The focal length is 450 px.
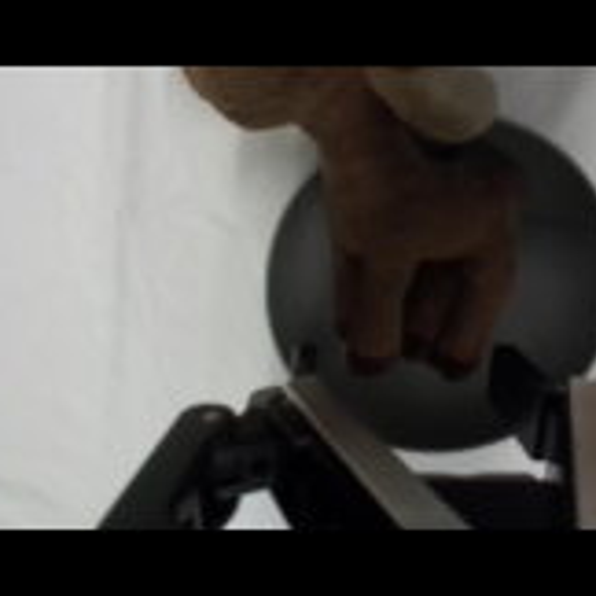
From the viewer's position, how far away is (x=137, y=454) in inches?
12.74

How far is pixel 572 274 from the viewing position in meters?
0.239

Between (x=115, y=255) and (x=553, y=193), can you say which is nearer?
(x=553, y=193)

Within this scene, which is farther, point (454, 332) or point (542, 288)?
point (542, 288)

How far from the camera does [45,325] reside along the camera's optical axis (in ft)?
1.032

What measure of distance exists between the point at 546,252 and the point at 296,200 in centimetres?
14.6

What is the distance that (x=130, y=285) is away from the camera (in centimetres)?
30.3

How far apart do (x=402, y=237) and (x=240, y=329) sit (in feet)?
0.502

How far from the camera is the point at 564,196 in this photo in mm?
221

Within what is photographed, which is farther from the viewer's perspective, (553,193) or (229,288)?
(229,288)

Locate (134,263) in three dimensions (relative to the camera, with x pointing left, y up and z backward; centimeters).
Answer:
(10.8, 2.3, -30.0)

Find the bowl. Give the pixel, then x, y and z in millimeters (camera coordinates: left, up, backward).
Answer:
(299, 281), at (-1, 10, -265)

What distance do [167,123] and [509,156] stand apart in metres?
0.201

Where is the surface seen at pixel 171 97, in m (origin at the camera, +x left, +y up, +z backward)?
(0.078, 0.124, -0.279)

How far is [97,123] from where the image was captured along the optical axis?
0.941 ft

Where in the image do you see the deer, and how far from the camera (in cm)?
(417, 218), 17.5 cm

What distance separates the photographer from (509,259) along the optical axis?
18.9 centimetres

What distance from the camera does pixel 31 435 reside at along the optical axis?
33.1cm

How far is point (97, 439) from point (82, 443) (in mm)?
12
